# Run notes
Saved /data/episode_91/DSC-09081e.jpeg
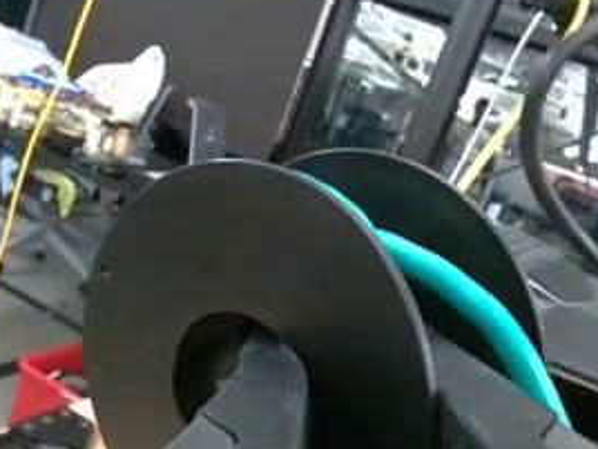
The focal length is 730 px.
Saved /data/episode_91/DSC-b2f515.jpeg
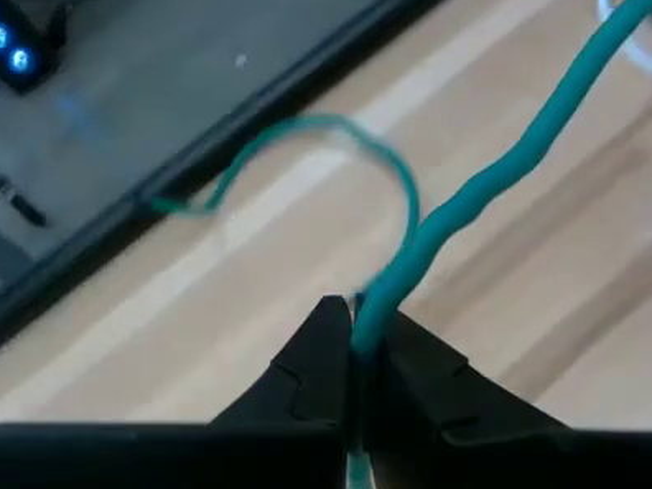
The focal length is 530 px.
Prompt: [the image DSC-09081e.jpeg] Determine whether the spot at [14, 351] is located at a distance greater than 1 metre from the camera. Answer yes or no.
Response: Yes

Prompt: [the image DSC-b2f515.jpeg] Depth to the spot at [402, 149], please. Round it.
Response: Maybe 0.3 metres.

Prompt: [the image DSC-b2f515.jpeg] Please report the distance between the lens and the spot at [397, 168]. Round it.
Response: 0.3 metres from the camera.

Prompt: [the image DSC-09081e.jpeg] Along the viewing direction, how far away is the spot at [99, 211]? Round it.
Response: Close to 3.3 metres.

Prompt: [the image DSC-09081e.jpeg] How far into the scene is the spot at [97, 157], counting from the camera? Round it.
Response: Its depth is about 2.1 metres.

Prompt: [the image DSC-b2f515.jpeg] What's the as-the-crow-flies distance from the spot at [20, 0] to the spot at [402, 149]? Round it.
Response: Looks like 3.2 metres.

